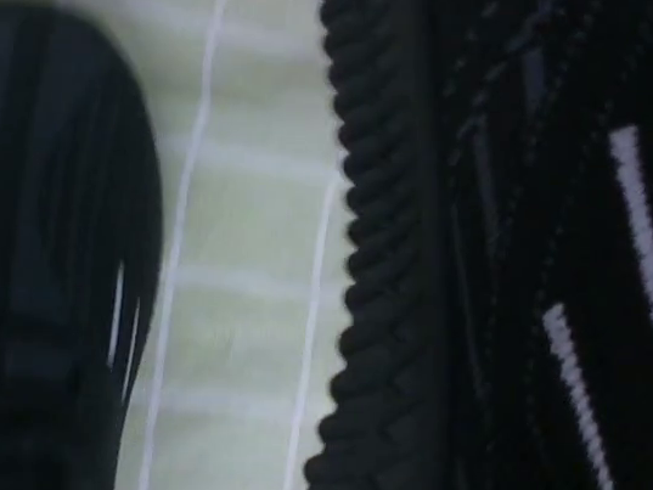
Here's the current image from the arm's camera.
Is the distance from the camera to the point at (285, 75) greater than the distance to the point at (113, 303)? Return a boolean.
True

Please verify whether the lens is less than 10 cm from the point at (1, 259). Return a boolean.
False

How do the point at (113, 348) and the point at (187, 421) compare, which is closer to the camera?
The point at (113, 348)

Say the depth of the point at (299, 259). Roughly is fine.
About 35 cm

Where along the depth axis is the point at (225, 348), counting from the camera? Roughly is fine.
About 34 cm

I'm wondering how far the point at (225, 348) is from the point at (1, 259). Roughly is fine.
About 10 cm

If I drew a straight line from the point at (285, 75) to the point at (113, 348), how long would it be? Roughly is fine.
About 11 cm

